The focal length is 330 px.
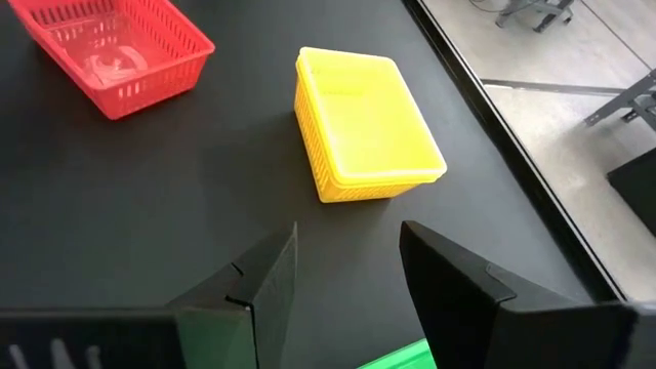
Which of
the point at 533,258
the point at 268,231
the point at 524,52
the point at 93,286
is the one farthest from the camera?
the point at 524,52

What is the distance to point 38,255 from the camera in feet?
0.754

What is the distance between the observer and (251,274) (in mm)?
70

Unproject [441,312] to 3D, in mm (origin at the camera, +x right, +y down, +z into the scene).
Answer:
(28, 31, 81)

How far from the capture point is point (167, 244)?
263 mm

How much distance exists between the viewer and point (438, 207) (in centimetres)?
38.0

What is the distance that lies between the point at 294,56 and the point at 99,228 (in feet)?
0.979

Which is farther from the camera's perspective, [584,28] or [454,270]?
[584,28]

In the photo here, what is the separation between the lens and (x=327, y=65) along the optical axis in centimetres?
35.4

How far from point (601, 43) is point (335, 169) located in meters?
4.531

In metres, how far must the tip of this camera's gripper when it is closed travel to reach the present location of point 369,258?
0.209

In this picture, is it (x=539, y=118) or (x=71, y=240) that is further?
(x=539, y=118)

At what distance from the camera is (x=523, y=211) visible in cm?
42.5

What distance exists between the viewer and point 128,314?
0.114ft

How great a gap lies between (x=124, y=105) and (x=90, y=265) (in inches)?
5.42

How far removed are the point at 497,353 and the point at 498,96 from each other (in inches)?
101.39

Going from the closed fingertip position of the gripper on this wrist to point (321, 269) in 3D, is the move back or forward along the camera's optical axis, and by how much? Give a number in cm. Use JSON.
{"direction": "forward", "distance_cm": 18.1}

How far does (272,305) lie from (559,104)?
3.117 metres

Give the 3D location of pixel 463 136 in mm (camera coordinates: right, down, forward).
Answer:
(193, -66, 468)

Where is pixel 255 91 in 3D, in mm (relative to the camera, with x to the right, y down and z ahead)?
(-79, -104, 379)

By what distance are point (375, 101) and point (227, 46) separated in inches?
7.46

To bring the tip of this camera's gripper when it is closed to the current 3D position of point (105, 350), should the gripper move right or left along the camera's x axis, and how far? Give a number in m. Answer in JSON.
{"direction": "left", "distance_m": 0.034}

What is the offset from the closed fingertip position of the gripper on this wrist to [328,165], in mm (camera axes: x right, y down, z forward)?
(-8, -34, 173)

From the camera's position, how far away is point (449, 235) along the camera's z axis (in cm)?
36.3

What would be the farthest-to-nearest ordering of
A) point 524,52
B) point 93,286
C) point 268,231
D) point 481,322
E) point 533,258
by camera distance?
1. point 524,52
2. point 533,258
3. point 268,231
4. point 93,286
5. point 481,322

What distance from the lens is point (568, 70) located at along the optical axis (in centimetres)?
290.6

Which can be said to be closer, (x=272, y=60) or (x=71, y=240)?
(x=71, y=240)
